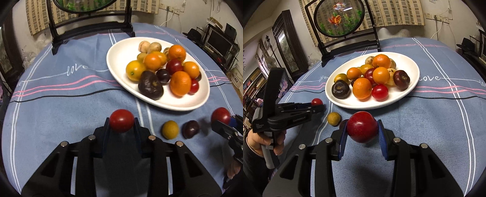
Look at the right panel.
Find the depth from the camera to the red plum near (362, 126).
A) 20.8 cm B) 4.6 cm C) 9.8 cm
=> C
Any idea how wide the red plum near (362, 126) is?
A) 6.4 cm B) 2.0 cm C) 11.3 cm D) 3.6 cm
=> D
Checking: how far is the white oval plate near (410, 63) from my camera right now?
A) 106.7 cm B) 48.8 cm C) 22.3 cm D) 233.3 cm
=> C
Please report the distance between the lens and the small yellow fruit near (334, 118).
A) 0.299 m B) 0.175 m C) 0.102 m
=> B
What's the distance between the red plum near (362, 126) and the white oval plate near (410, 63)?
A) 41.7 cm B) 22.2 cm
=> B
